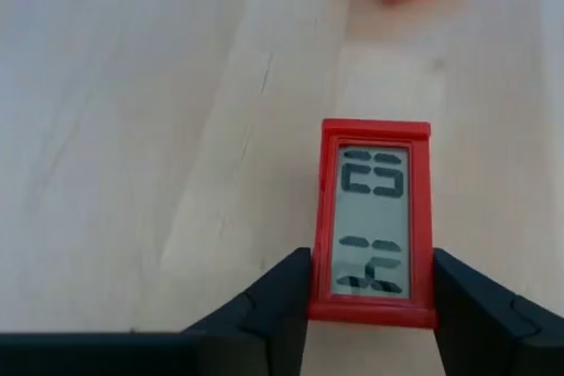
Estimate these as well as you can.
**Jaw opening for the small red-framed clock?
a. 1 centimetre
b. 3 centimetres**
b

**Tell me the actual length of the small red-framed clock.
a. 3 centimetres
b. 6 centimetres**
b

